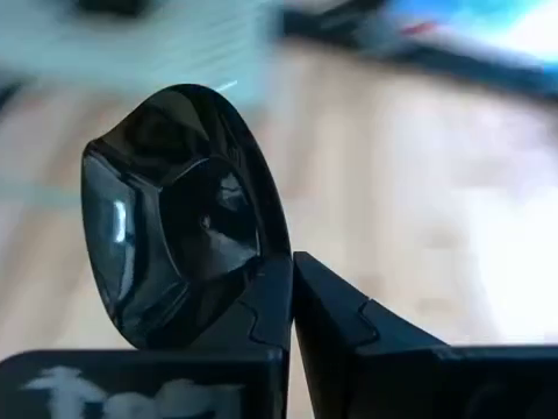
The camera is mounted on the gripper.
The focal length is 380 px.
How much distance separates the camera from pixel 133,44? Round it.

Estimated at 9 in.

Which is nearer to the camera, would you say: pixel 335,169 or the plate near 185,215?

Looks like the plate near 185,215.

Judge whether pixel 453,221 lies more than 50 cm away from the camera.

No

